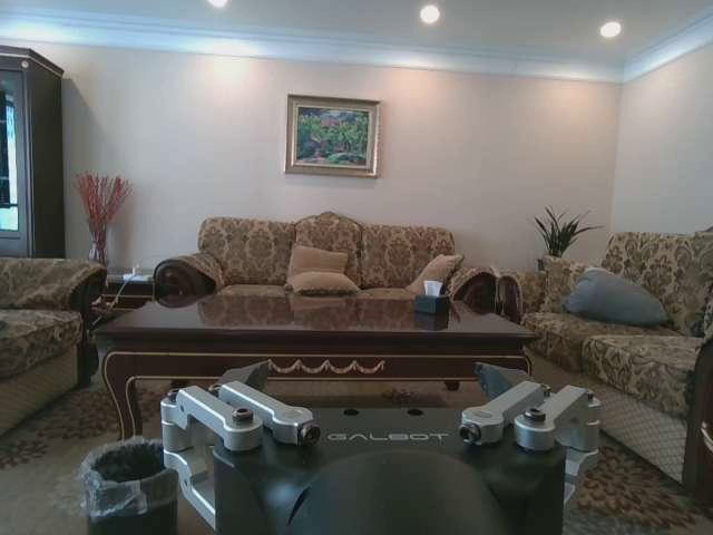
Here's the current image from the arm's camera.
From where the picture was taken, pixel (445, 309) is about 6.9 feet away.
The 3D distance between pixel (370, 105) and pixel (623, 130) comes to 7.6 feet.
The range from the camera to pixel (65, 97) is 11.6 feet.
By my estimate, pixel (370, 105) is 12.3 feet from the camera.
The distance from the camera to pixel (179, 123) comes out to 11.9 feet.
Pixel (369, 178) has a depth from the camera of 12.5 feet.
As the crow flies, pixel (65, 97) to pixel (369, 178) is 8.5 feet.
